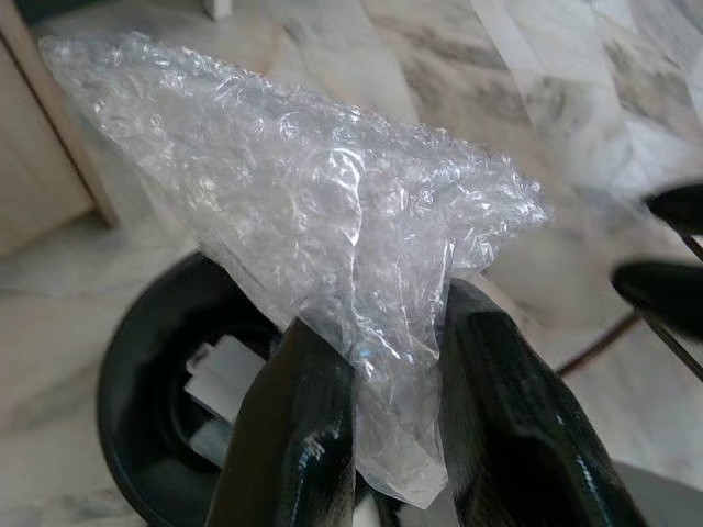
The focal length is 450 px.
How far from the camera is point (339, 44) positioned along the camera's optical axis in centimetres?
92.3

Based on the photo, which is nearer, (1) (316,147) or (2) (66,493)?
(1) (316,147)

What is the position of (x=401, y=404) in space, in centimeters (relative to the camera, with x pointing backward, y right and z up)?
(-8.1, 0.8, -2.5)

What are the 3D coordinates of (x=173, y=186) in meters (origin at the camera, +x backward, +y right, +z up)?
(-0.100, -0.041, 0.018)

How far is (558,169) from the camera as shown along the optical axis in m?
1.033

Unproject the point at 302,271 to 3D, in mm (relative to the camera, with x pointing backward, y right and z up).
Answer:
(-84, -10, -1)

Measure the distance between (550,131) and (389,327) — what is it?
3.722ft

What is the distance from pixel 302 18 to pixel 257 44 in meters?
0.121

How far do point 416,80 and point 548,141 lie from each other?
0.350m

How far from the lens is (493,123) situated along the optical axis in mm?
1003

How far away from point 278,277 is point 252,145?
3.2 cm

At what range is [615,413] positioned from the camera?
88.4 cm

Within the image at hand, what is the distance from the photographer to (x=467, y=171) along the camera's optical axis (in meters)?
0.104

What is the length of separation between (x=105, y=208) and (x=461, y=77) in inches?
30.87

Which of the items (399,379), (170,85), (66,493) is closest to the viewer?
(399,379)

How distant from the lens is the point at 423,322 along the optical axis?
79 mm

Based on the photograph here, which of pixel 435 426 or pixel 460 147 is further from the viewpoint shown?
pixel 460 147

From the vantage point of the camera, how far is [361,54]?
0.934 metres

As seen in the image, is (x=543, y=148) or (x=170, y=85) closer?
(x=170, y=85)

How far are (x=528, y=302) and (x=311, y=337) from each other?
897 millimetres

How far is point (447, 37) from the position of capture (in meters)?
1.029

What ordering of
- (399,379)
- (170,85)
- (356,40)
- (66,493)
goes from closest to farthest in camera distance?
(399,379) < (170,85) < (66,493) < (356,40)

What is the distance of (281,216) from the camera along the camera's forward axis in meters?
0.090
